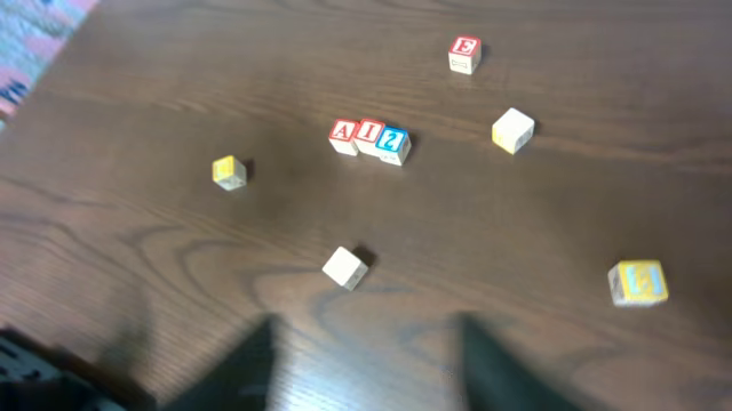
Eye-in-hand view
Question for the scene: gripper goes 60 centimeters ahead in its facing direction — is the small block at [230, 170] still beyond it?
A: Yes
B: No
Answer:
B: No
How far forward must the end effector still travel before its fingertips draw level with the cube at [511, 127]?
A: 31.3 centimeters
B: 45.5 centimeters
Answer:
A: 31.3 centimeters
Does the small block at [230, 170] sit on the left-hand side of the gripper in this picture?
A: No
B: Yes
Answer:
B: Yes
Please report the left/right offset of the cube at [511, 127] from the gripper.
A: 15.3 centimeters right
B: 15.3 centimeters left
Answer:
A: 15.3 centimeters right
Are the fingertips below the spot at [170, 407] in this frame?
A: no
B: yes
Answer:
A: no
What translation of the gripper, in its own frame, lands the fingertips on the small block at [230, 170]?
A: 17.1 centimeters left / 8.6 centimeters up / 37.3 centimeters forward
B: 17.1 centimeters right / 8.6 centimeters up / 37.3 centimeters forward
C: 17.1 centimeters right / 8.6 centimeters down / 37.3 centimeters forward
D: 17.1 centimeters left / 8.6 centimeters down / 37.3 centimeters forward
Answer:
D: 17.1 centimeters left / 8.6 centimeters down / 37.3 centimeters forward
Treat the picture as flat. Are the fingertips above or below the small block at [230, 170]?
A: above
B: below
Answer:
B: below
